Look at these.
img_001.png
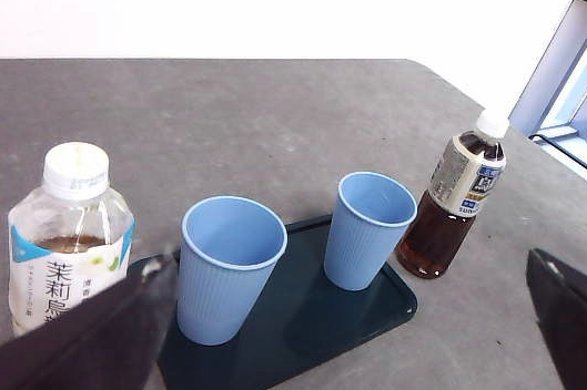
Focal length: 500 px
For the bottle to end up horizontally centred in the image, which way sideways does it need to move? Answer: left
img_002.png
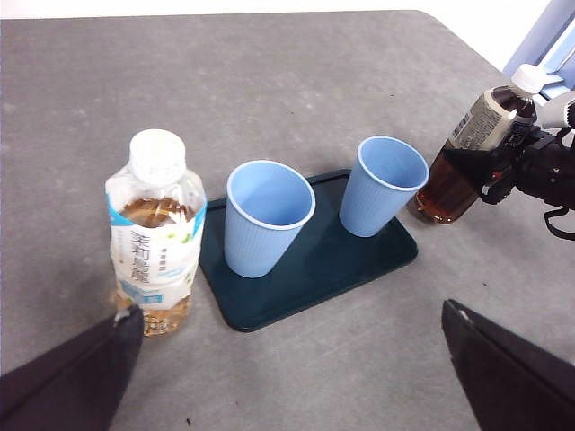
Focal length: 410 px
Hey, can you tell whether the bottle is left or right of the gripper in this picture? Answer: left
